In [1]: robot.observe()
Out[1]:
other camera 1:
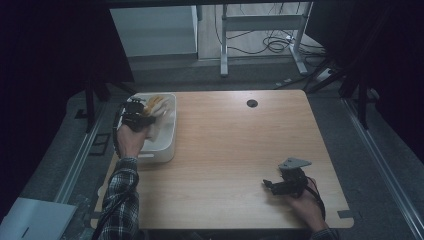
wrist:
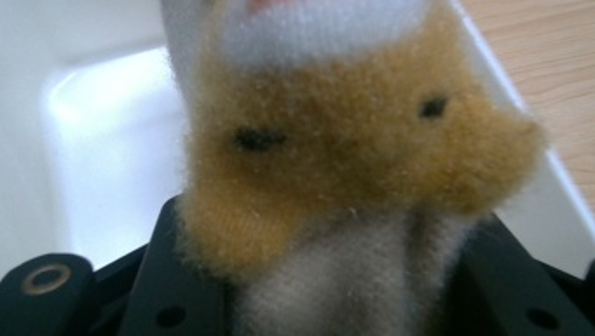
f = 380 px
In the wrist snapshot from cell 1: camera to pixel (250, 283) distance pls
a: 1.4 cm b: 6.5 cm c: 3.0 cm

b

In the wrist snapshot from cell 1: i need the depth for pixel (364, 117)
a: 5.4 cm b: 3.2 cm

a

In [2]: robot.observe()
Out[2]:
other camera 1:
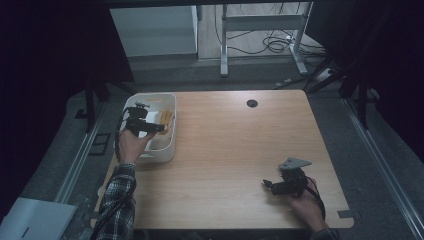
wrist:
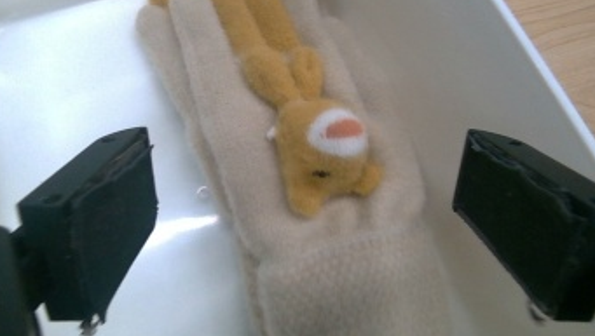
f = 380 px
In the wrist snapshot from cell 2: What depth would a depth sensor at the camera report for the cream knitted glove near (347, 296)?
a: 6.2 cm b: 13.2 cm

b

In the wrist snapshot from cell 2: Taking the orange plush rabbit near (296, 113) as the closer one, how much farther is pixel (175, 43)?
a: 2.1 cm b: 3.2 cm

b

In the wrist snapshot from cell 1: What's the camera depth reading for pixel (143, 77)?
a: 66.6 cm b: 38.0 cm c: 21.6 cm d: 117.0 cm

c

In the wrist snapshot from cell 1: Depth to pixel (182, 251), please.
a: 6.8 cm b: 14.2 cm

a

